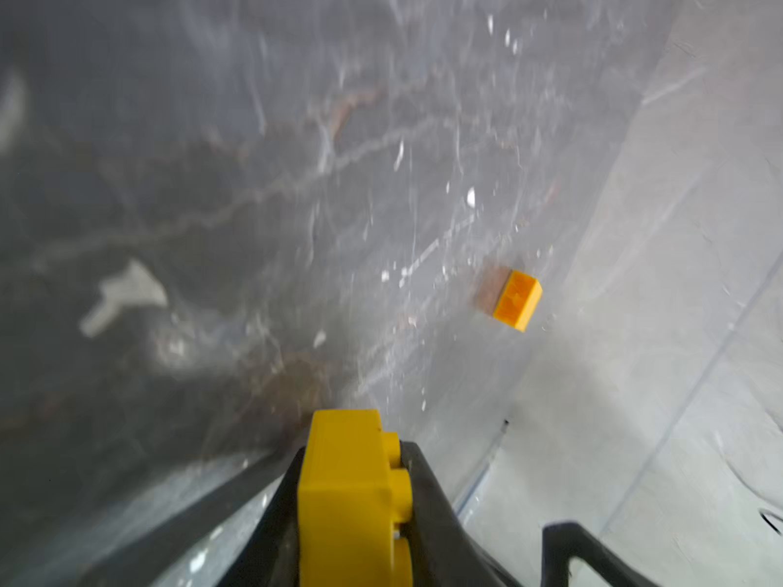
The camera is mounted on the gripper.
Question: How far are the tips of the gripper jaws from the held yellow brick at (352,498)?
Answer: Around 1.4 in to the held yellow brick at (352,498).

